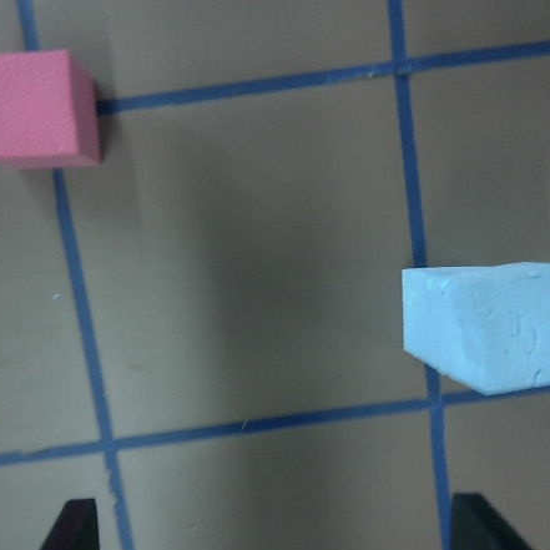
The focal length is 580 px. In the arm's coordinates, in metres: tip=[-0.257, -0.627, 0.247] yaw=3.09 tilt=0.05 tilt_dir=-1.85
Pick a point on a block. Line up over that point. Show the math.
Block: at (500, 329)
Spot straight below the gripper: (241, 358)
Offset right in the image ≈ 0.133 m
Offset up in the image ≈ 0.031 m
Image right, in the arm's axes = (cos(yaw), sin(yaw)) = (cos(3.09), sin(3.09)) = (-0.999, 0.052)
Image up, in the arm's axes = (-sin(yaw), cos(yaw)) = (-0.052, -0.999)
Move = offset right × image right + offset up × image up = 0.133 × (-0.999, 0.052) + 0.031 × (-0.052, -0.999) = (-0.134, -0.024) m
Target = tip + move = (-0.257, -0.627) + (-0.134, -0.024) = (-0.391, -0.651) m
Length of the move = √((-0.134)² + (-0.024)²) = 0.136 m
Already lined up (within 0.02 m)? 0.136 ≥ 0.02, so no
